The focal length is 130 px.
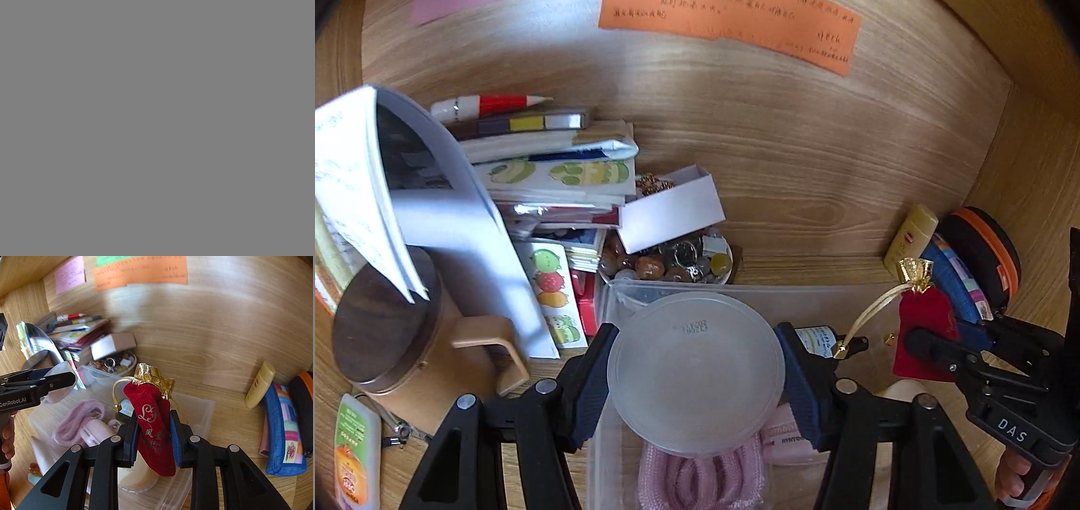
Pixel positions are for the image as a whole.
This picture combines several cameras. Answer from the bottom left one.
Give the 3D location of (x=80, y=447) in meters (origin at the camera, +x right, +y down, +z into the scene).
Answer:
(-0.046, 0.040, 0.063)

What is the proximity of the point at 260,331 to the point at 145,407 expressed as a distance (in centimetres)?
23.9

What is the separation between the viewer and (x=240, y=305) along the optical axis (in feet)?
0.53

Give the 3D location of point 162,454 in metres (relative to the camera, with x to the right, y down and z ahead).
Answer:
(0.005, 0.057, 0.093)

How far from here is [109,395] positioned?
277 mm

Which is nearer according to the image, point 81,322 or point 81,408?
point 81,408

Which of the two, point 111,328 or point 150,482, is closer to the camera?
point 150,482

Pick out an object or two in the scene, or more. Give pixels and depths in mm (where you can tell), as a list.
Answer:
- cream bottle (259, 385): 189 mm
- red velvet pouch (153, 423): 94 mm
- blue patchwork case (283, 427)

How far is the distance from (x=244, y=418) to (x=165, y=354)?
0.22m

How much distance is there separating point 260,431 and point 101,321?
407mm

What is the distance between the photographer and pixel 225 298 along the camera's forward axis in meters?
0.16

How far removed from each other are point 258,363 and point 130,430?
0.877 ft

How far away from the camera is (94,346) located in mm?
243

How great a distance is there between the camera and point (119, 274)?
0.19 meters

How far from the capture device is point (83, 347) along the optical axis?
234 millimetres

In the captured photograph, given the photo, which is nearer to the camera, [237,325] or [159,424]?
[159,424]

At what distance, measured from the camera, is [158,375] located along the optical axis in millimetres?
119

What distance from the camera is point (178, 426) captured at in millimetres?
91
